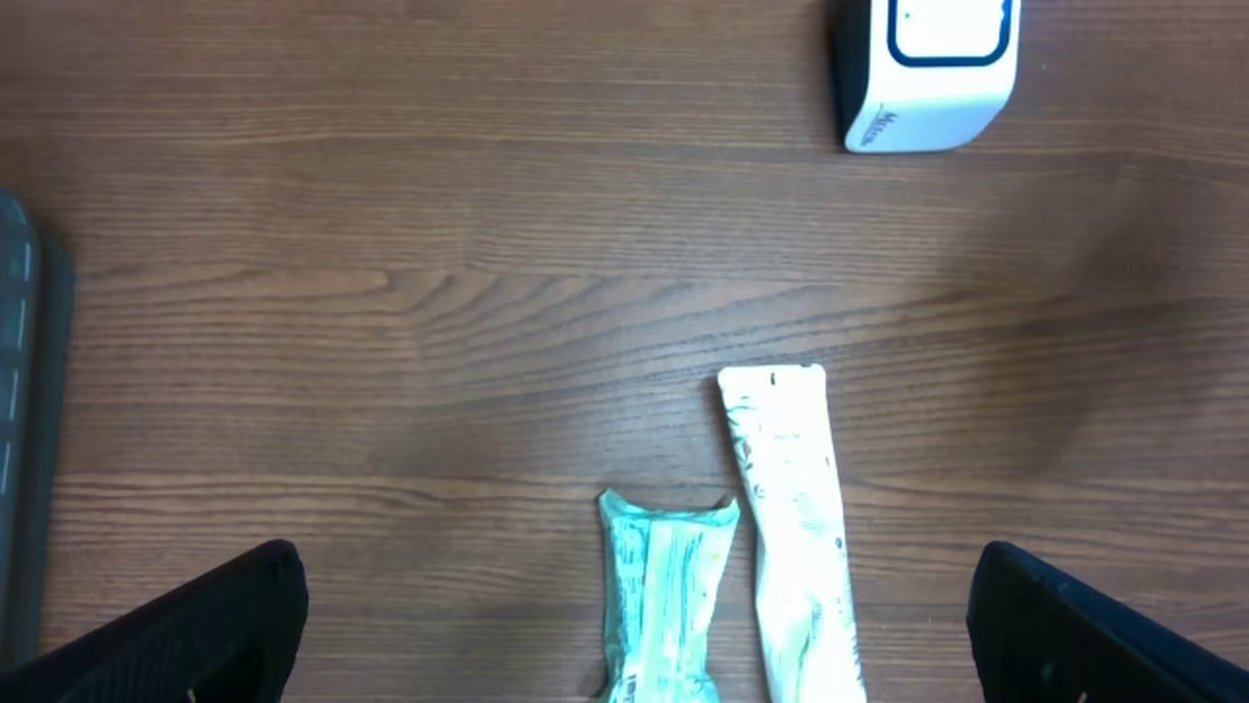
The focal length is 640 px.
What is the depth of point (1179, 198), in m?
0.427
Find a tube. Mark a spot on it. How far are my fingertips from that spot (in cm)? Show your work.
Where the fingertips would meet: at (623, 578), depth ≈ 9.5 cm
Tube: at (773, 393), depth ≈ 35.7 cm
Ahead = object depth - fingertip depth = 35.7 - 9.5 = 26.2 cm
Right of the fingertips ≈ 8.2 cm
Down from the fingertips ≈ -1.2 cm
Straight-line distance = √(ahead² + right² + down²) = √(26.2² + 8.2² + (-1.2)²) = 27.5 cm
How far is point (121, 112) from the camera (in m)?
0.390
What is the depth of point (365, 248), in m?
0.386
